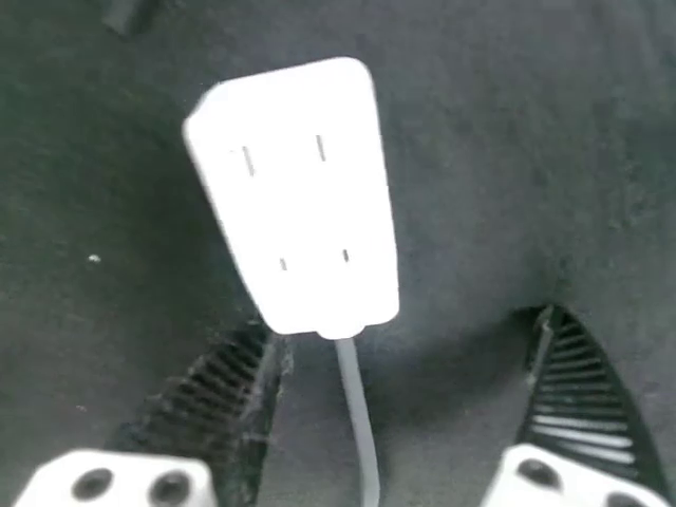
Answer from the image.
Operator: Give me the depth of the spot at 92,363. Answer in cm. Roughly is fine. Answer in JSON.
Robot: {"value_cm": 14}
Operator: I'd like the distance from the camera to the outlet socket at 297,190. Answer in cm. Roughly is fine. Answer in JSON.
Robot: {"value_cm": 10}
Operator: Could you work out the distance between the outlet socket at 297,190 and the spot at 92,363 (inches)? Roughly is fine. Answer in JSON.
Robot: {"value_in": 4}
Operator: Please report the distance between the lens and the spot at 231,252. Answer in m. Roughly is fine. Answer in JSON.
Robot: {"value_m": 0.12}
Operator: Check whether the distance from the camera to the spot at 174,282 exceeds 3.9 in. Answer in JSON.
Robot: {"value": true}
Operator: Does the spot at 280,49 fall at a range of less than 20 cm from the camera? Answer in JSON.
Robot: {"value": true}
